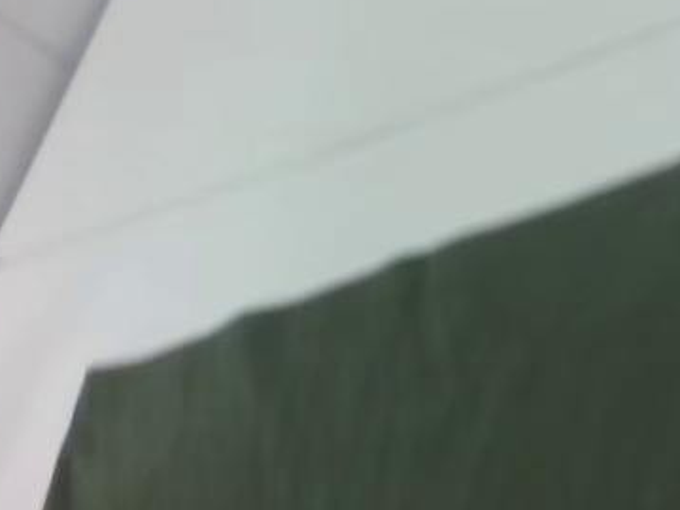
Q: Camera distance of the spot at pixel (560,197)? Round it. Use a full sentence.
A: Relative to the camera, the spot at pixel (560,197) sits at a depth of 16 in.
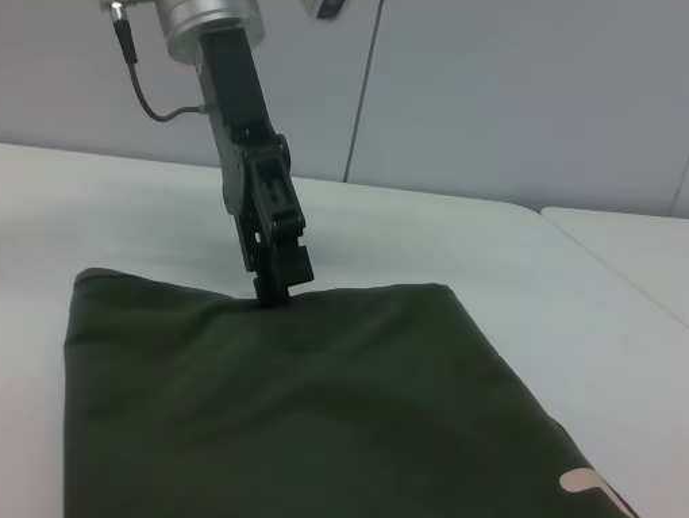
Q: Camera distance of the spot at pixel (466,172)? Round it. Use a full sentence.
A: Relative to the camera, the spot at pixel (466,172) sits at a depth of 35 in.
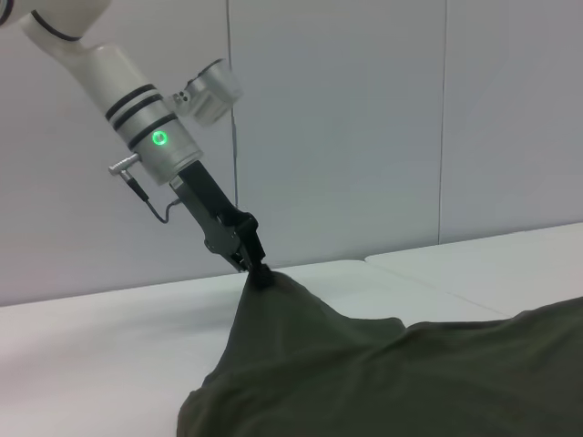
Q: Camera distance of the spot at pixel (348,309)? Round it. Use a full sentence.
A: Relative to the camera, the spot at pixel (348,309) sits at a depth of 27 in.
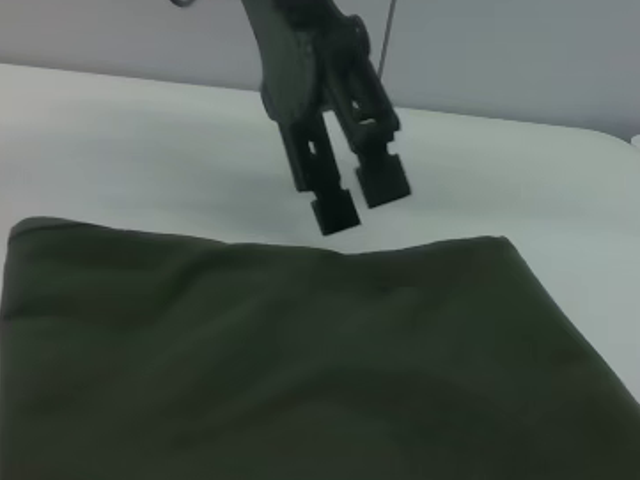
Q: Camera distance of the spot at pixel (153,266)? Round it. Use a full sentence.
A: Relative to the camera, the spot at pixel (153,266) sits at a depth of 20 in.
